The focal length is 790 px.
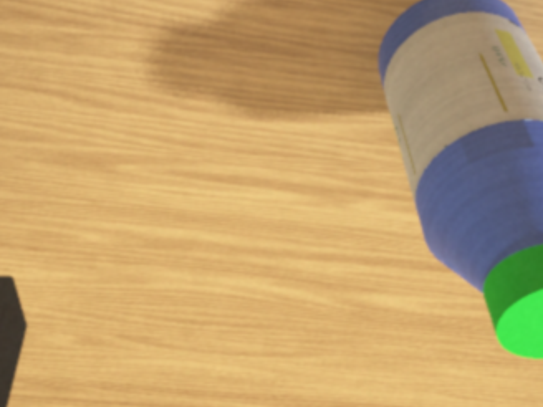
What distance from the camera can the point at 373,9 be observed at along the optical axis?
268mm

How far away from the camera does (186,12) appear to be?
0.869ft

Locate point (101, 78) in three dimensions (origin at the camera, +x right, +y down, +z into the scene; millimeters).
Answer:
(-62, -46, 282)

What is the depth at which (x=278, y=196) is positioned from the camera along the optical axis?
328mm

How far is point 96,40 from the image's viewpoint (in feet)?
0.888

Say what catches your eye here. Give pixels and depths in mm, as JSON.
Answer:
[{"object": "bottle", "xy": [494, 162], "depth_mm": 207}]

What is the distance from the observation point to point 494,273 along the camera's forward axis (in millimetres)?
202

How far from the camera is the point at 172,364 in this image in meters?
0.409

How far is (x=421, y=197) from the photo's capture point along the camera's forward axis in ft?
0.741

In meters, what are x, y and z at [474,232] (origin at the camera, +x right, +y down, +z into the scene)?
(0.053, 0.007, 0.208)

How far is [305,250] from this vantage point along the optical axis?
35.3cm

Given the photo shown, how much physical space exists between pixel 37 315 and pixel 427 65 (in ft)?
0.750
